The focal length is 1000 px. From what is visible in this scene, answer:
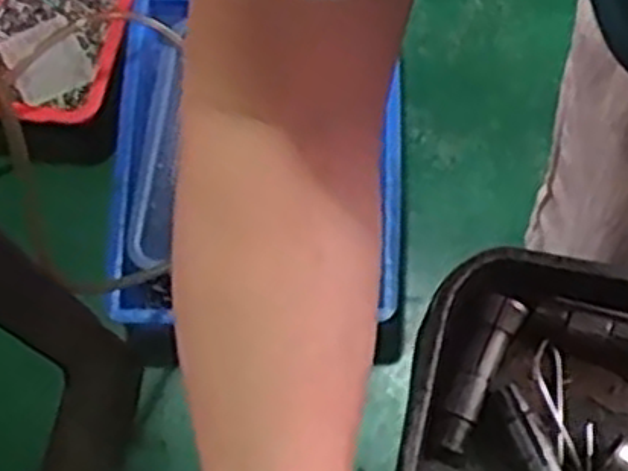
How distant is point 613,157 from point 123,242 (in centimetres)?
64.1

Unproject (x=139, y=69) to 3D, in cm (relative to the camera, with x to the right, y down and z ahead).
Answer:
(-20.2, -19.4, 118.3)

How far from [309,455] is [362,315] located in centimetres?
5.0

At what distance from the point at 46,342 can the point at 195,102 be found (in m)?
0.594

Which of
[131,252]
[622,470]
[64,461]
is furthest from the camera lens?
[131,252]

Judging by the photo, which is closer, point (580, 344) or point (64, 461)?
point (580, 344)

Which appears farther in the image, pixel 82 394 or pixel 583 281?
pixel 82 394

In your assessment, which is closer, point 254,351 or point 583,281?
point 254,351

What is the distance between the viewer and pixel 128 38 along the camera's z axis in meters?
1.198

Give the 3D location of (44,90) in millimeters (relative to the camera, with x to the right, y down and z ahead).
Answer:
(-324, -176, 1238)

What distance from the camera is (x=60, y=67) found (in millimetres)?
1241

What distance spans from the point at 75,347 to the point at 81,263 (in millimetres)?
355

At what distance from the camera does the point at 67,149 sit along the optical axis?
47.92 inches

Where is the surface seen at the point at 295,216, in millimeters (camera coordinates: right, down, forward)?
(-6, -6, 325)

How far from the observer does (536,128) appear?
4.142ft

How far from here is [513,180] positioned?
49.48 inches

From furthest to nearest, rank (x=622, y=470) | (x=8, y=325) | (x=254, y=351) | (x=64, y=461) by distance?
(x=64, y=461), (x=8, y=325), (x=622, y=470), (x=254, y=351)

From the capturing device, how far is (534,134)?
1263 millimetres

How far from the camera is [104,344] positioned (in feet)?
3.364

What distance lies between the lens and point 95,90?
1.240 meters

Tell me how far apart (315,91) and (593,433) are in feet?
0.739

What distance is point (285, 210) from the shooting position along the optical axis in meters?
0.323

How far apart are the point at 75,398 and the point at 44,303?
15.6 centimetres
